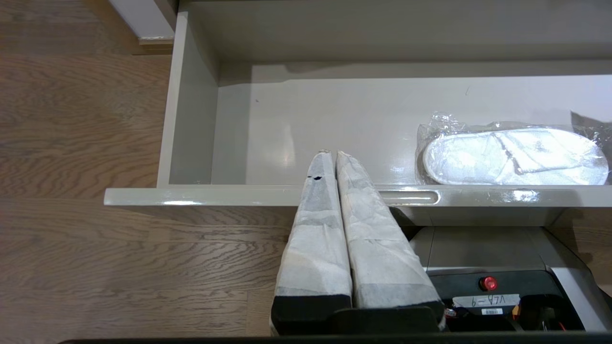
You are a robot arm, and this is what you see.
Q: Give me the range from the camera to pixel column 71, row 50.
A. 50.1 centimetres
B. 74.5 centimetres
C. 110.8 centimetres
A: C
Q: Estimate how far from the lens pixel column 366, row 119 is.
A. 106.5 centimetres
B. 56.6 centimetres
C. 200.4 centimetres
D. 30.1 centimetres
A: B
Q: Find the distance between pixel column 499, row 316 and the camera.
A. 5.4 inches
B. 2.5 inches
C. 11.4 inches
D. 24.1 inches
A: D
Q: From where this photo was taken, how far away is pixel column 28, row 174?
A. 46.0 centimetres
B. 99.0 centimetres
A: B
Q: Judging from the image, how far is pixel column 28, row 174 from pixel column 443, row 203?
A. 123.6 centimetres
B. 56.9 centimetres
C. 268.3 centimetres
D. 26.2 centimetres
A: A
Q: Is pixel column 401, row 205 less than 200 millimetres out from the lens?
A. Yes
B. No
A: B
